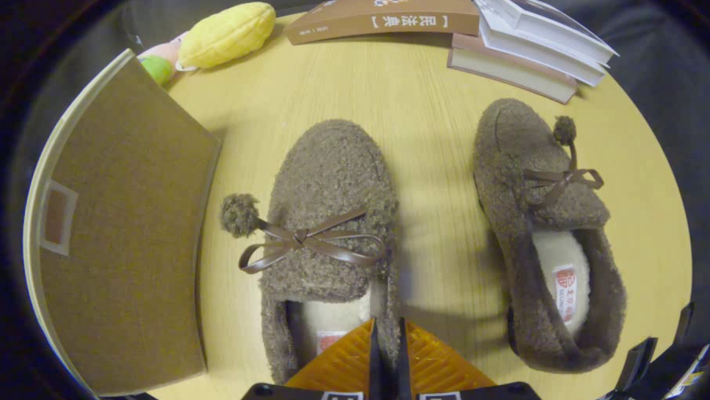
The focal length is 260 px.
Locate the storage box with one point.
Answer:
(122, 224)

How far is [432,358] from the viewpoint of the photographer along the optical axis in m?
0.089

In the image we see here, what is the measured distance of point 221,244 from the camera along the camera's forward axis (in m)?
0.209

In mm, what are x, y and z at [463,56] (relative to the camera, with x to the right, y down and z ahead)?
(120, -205, 245)

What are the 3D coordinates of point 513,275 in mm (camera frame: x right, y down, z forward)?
(90, 48, 121)

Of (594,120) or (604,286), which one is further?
(594,120)

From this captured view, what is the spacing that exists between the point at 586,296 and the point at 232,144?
34.7cm

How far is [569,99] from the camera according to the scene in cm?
22.3

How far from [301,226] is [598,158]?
32.8 cm

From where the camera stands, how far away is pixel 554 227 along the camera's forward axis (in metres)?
0.110

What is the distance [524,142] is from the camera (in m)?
0.138

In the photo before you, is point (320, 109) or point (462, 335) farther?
point (320, 109)

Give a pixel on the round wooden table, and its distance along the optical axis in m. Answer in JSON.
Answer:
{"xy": [428, 130], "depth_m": 0.231}

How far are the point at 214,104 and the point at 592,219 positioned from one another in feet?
1.333

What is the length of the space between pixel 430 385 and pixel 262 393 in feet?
0.204

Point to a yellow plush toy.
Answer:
[228,34]

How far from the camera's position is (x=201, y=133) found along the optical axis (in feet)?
0.699

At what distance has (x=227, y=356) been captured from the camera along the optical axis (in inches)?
6.60

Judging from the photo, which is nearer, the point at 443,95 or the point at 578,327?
the point at 578,327

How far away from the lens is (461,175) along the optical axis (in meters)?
0.208

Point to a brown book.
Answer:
(385, 16)
